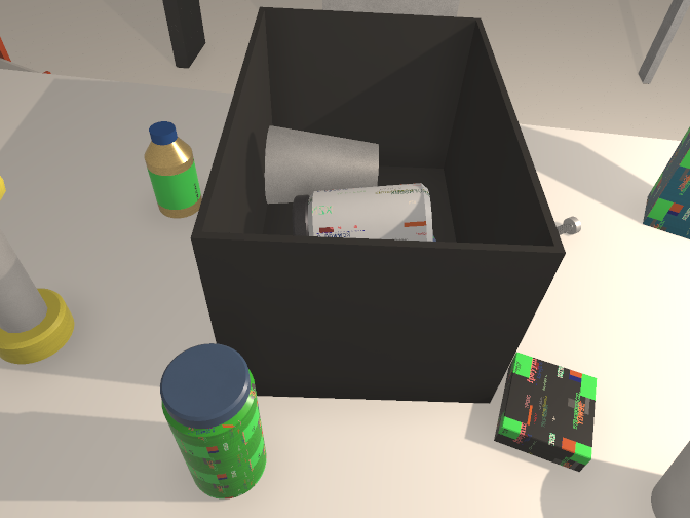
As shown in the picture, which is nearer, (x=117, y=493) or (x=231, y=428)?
(x=231, y=428)

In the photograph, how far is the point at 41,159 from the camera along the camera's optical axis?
2.502 feet

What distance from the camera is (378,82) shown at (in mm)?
684

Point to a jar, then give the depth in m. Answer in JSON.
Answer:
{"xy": [215, 418], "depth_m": 0.355}

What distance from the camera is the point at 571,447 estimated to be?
473mm

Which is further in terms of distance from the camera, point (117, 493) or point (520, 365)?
point (520, 365)

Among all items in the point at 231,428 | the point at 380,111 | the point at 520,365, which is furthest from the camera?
the point at 380,111

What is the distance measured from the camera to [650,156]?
830 mm

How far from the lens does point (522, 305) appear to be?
16.34 inches

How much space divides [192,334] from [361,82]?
37.6 centimetres

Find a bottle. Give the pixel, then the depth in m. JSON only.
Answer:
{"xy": [173, 172], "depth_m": 0.640}

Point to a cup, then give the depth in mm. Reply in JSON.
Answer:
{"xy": [315, 163], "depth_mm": 529}

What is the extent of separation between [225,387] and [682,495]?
1.205 feet

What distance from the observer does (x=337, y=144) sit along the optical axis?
0.54 metres

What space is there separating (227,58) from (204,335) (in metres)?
1.91

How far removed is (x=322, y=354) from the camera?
47.0 centimetres

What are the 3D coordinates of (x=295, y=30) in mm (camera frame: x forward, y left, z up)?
(636, 60, 272)

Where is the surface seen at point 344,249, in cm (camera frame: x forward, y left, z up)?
(37.1, 0.0, 0.7)

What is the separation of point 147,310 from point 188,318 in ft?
0.16

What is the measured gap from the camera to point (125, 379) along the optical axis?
1.753ft
